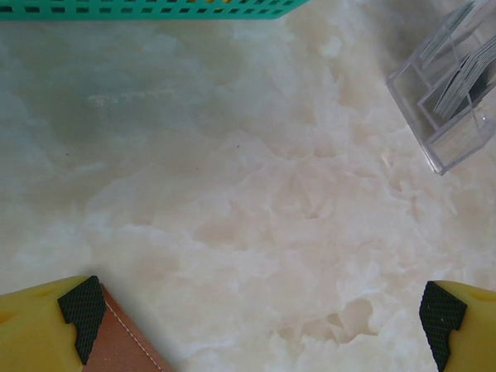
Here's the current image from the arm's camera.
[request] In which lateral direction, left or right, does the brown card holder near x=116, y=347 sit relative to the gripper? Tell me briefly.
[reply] Left!
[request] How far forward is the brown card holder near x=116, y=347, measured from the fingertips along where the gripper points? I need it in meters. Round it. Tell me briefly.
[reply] Close to 0.03 metres.
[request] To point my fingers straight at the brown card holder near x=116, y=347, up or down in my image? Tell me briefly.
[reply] It has to go down to point at the brown card holder near x=116, y=347.
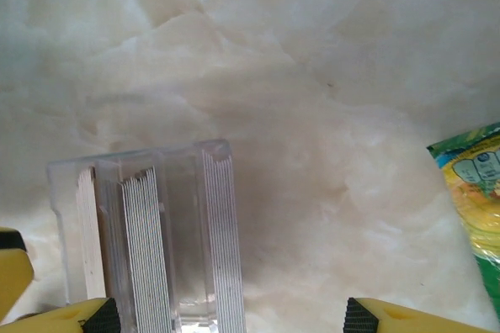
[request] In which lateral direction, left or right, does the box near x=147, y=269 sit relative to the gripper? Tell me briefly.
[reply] Left!
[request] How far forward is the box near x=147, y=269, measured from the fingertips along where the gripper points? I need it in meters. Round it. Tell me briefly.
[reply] Close to 0.04 metres.
